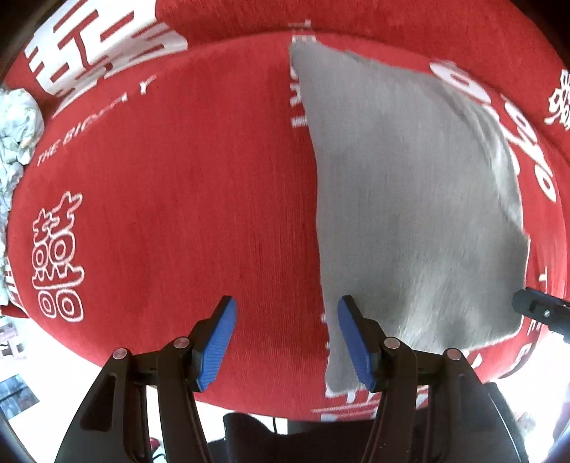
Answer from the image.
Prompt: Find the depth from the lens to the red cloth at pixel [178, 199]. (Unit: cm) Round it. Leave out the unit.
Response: 18

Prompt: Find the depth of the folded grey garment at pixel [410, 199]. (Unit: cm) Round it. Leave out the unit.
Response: 11

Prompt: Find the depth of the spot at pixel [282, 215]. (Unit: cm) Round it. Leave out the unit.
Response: 17

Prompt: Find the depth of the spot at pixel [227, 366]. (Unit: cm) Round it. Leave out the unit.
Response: 17

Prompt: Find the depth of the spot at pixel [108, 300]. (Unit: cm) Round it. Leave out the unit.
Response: 18

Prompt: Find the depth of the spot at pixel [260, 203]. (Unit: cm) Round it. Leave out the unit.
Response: 17

